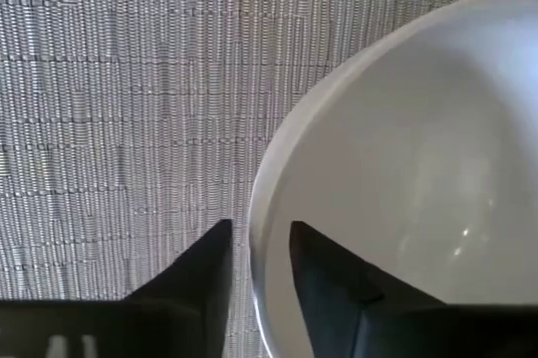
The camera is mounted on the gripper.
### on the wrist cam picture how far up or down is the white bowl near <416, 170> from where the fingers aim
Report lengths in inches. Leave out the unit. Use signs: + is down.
-0.2

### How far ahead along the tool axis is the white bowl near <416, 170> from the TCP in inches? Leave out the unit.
2.2

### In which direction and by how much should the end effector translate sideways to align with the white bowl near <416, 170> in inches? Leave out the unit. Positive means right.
3.1

